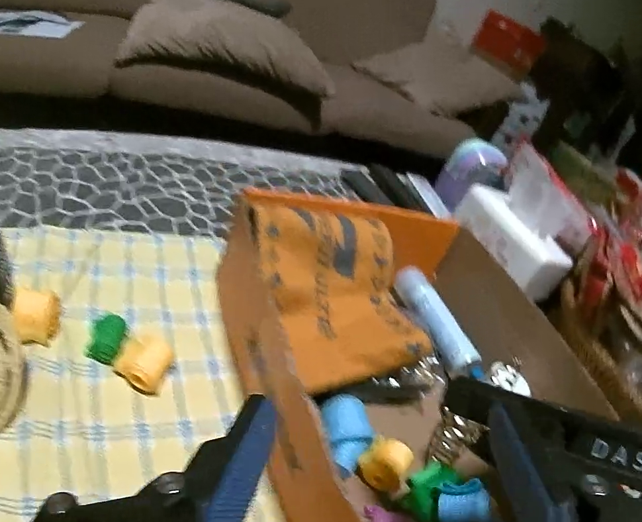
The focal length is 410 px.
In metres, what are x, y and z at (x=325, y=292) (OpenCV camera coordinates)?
(0.004, 0.023, 0.308)

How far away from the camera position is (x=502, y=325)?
35.2 centimetres

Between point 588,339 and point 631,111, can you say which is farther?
point 631,111

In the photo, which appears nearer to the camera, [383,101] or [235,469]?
[235,469]

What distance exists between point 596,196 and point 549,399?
0.398 meters

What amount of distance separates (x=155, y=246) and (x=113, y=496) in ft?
0.722

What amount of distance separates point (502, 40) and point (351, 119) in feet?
4.390

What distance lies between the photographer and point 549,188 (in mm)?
495

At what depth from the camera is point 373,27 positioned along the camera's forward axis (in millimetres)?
1480

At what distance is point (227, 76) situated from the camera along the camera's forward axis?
0.876 meters

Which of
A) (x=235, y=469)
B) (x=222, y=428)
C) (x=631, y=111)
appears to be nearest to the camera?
(x=235, y=469)

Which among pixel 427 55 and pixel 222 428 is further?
pixel 427 55

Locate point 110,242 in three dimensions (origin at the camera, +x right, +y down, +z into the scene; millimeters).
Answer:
(-188, -20, 331)

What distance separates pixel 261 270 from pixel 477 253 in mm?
243

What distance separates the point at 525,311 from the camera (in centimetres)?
33.3

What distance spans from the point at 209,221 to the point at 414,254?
21.2cm

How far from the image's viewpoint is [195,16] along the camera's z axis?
802 mm

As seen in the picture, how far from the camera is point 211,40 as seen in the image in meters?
0.808

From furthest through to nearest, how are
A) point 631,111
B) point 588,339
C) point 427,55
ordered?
point 631,111 > point 427,55 > point 588,339

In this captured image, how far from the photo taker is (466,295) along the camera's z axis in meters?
0.393

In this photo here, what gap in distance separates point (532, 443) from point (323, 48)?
1.598 metres

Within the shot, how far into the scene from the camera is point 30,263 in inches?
10.83

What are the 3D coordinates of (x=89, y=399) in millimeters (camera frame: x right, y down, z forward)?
(-152, 83, 221)
